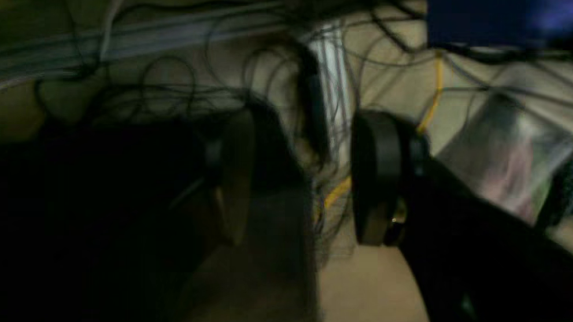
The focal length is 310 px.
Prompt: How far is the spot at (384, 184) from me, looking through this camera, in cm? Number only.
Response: 8.3

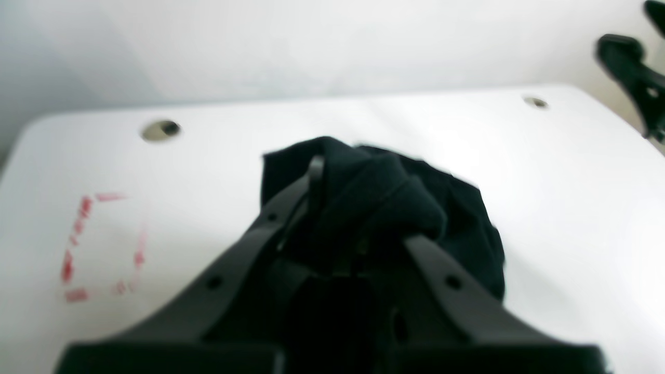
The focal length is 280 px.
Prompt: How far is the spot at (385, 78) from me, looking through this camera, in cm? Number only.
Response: 60.9

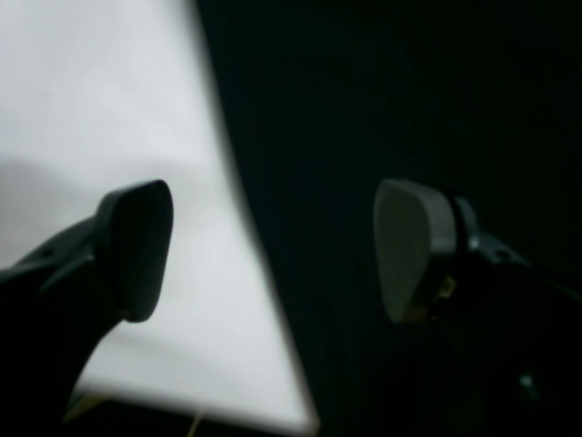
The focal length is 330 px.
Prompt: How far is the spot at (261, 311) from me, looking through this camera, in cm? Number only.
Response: 20.8

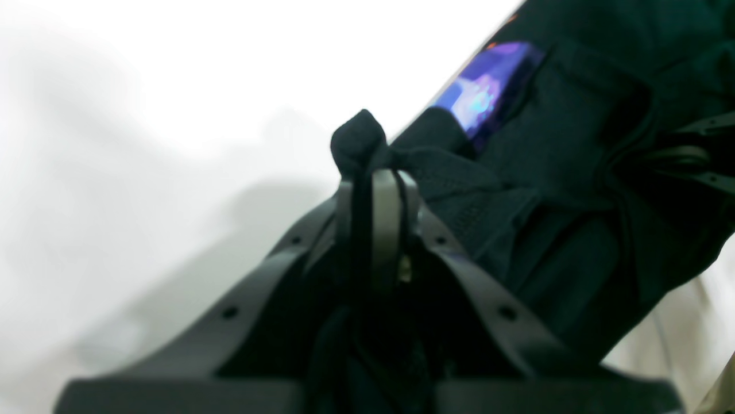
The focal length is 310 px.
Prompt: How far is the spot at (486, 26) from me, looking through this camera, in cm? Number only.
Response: 17.6

